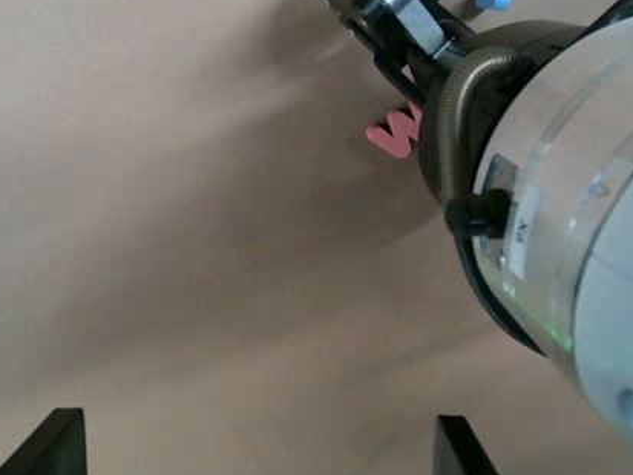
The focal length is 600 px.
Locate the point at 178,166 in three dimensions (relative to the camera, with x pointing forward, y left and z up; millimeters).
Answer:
(313, 73, 38)

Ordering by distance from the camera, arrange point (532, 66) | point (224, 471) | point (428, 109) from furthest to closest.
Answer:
1. point (224, 471)
2. point (428, 109)
3. point (532, 66)

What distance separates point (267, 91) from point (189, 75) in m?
0.040

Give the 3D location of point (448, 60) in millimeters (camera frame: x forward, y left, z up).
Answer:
(196, -44, 59)

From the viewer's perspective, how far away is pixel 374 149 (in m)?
0.328

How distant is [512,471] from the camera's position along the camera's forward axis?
45.7 centimetres

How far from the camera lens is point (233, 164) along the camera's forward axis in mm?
318

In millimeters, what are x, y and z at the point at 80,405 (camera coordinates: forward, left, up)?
(367, 147, -104)

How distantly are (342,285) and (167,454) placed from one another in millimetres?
166

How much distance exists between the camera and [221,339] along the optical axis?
36.4 centimetres

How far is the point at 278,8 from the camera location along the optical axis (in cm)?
28.8

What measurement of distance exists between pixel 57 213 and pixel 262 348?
14.6cm

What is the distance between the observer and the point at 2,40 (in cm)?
27.3

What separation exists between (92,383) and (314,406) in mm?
143

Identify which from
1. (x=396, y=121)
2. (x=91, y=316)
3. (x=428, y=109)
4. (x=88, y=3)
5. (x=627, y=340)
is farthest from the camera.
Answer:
(x=91, y=316)

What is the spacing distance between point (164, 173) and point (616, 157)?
9.49 inches

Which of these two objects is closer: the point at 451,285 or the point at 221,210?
the point at 221,210

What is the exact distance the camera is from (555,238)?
130 mm

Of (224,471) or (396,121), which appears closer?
(396,121)

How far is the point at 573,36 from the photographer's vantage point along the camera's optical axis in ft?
0.543

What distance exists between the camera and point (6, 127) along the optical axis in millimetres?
290

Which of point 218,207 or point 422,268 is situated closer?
point 218,207

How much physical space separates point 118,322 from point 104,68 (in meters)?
0.147
